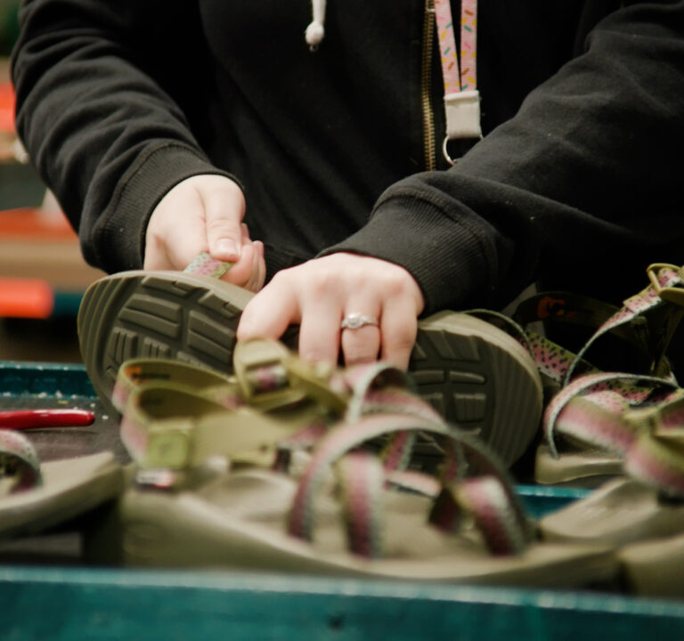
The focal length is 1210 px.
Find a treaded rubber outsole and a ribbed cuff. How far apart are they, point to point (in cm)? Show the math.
Treaded rubber outsole: at (213, 318), depth ≈ 77.3 cm
Ribbed cuff: at (428, 250), depth ≈ 76.0 cm
Gap in the image plane ≈ 14.3 cm
Depth gap = 77.3 - 76.0 = 1.3 cm
Straight-line distance = √(gap in the image plane² + depth gap²) = √(14.3² + 1.3²) = 14.4 cm
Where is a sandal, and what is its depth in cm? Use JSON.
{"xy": [360, 502], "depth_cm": 52.5}
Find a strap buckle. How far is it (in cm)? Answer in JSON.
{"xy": [265, 374], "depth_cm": 63.6}
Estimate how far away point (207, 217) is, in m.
0.877
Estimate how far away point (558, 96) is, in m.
0.856
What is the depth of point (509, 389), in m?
0.755
